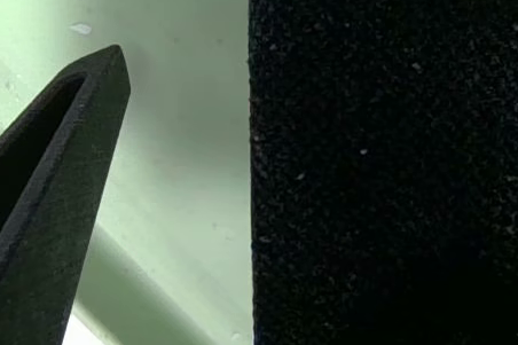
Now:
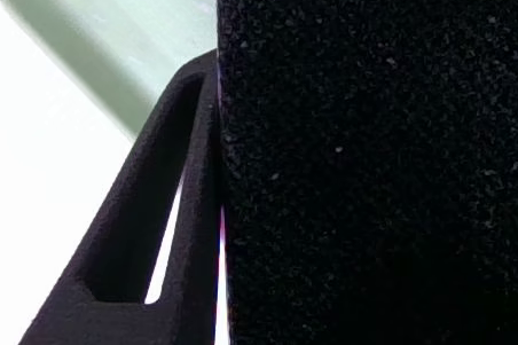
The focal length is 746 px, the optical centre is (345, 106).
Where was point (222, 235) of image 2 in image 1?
on the gripper
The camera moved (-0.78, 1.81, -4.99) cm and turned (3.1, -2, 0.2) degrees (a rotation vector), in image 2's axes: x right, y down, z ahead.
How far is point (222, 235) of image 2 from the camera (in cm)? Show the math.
Match in image 1: it moves with the camera, so can't triangulate
Depth by eye ≈ 10.3 cm
